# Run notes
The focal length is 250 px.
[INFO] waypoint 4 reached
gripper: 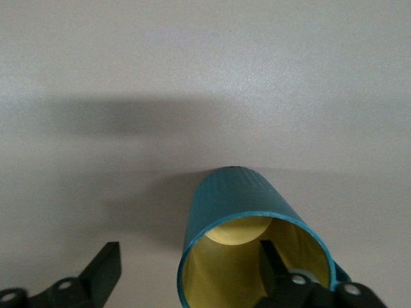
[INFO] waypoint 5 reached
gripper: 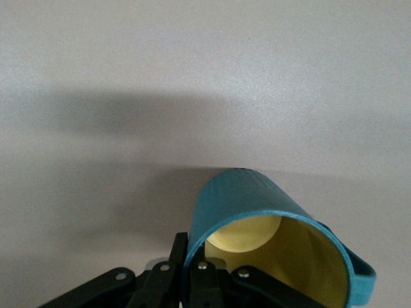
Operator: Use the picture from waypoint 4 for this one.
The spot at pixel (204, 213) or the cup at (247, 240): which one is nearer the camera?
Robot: spot at pixel (204, 213)
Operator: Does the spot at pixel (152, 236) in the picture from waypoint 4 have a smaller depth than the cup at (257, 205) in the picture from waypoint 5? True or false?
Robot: False
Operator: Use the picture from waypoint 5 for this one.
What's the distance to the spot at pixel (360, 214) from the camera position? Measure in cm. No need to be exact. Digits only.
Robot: 21
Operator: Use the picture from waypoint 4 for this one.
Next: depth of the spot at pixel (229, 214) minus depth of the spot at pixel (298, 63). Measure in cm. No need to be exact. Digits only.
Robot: -7
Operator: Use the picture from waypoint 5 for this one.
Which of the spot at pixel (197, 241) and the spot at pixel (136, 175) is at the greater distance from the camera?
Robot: spot at pixel (136, 175)
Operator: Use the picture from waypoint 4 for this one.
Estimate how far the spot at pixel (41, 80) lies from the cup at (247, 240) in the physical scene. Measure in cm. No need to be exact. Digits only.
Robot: 22
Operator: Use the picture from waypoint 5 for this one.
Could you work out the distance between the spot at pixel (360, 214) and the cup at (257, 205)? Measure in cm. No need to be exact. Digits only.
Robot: 15
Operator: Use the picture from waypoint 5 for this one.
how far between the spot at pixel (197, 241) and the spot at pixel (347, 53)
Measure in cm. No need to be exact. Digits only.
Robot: 18
